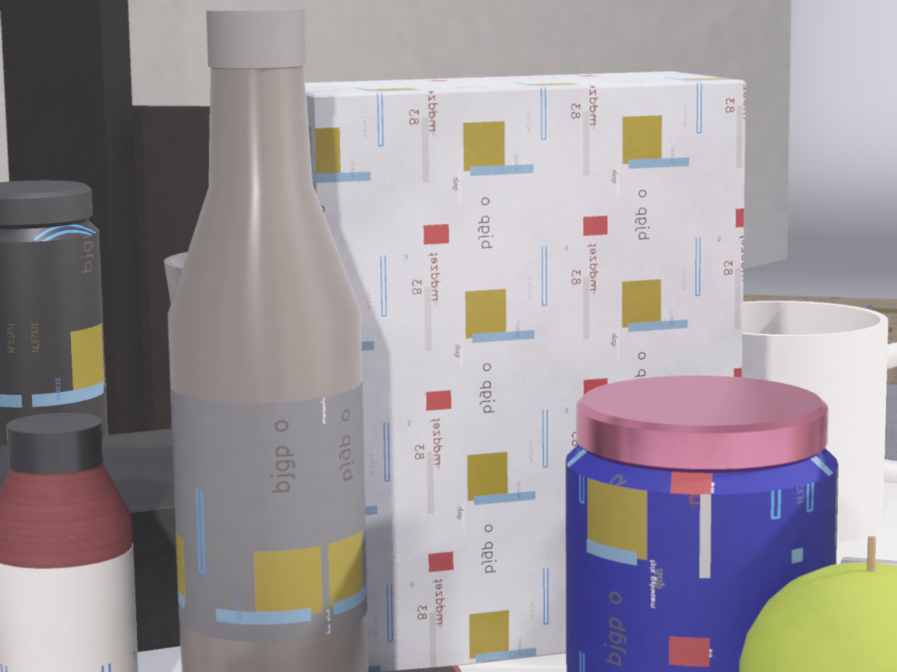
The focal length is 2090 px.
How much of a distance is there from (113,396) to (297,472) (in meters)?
2.17

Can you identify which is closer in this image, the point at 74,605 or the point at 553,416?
the point at 74,605

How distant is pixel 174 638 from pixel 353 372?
0.544 feet

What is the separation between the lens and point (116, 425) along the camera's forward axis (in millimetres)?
2776

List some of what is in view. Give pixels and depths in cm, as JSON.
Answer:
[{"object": "bottle", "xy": [64, 552], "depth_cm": 65.0}]

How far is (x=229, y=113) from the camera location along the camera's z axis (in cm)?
62.9

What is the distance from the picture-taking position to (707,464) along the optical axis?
2.072 feet

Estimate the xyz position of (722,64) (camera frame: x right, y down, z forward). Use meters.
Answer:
(0.722, -0.716, 5.516)

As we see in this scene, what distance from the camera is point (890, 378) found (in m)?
4.22

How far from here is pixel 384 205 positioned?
69.9 centimetres

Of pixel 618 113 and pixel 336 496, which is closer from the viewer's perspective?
pixel 336 496

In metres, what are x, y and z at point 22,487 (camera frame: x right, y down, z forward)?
(-0.133, 0.047, 0.655)

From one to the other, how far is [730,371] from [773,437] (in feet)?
0.38

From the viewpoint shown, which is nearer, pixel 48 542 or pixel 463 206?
pixel 48 542

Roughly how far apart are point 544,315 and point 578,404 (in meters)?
0.06

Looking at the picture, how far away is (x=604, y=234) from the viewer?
0.72 m

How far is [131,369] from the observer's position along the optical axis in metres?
2.81

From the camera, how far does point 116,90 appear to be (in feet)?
8.97
